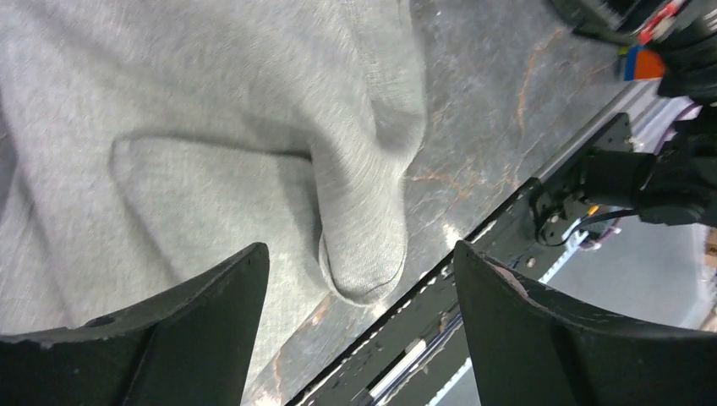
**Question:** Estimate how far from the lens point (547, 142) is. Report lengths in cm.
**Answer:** About 39.9 cm

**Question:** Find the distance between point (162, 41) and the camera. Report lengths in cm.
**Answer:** About 20.7 cm

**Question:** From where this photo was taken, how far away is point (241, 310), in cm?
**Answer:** About 11.4 cm

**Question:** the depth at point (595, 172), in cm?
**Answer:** About 40.4 cm

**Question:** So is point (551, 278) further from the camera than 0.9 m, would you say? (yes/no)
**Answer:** No

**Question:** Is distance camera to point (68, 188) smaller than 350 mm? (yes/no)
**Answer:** Yes

